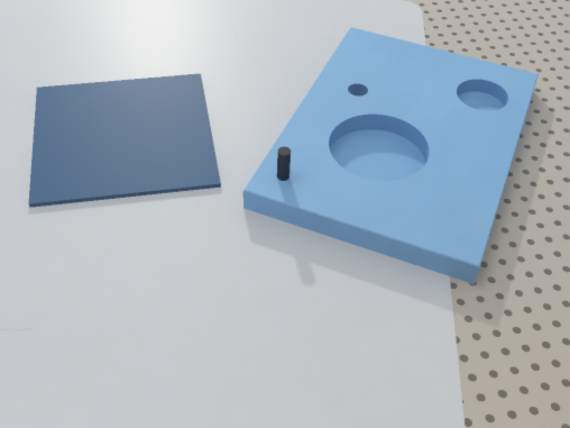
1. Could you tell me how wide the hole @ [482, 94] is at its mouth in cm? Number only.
3
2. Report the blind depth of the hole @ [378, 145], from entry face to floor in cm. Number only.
1
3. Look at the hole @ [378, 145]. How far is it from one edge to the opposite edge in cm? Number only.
5
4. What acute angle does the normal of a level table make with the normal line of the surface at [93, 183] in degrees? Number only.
0
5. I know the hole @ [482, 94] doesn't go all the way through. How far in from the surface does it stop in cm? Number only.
1
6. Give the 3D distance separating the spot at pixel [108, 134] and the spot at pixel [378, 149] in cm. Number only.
15
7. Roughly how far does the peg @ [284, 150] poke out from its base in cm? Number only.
2
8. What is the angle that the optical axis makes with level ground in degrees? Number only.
46
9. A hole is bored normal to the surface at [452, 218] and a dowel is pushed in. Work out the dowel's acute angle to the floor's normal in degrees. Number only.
0
